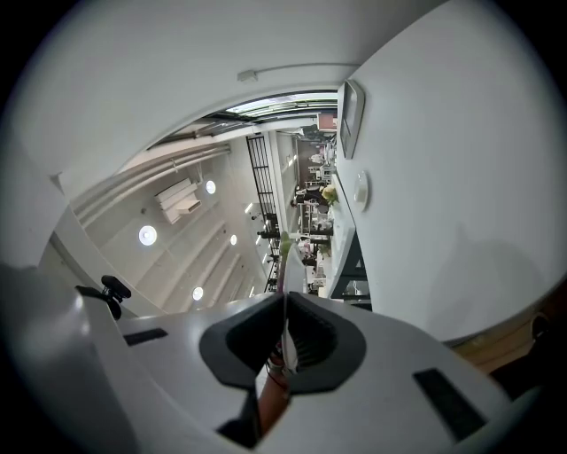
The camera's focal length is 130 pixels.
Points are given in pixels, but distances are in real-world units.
### For the log: distance between the point at (x=383, y=157) and the point at (x=380, y=168)? Tell me briefly.
~1.2 in

### I'm trying to tell which is farther from the camera, the point at (x=381, y=262) or the point at (x=185, y=133). Answer in a sentence.
It would be the point at (x=185, y=133).

### What depth does the camera see the point at (x=380, y=168) at? Tell me briefly.
12.0 in or so.

### Estimate, in the real 3D scene, the distance from the point at (x=381, y=262) to the point at (x=185, y=133). Answer in a sentence.
They're about 217.1 in apart.

### Give the 3D distance separating the point at (x=362, y=167) and the point at (x=229, y=147). Tell me briefly.
270.0 in

